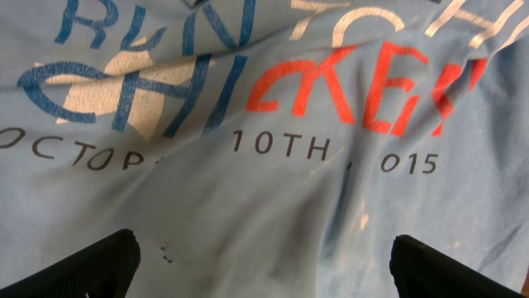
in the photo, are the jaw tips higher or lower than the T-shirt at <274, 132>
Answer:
lower
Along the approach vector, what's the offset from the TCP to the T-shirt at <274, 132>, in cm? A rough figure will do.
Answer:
8
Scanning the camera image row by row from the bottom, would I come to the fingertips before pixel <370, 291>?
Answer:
no
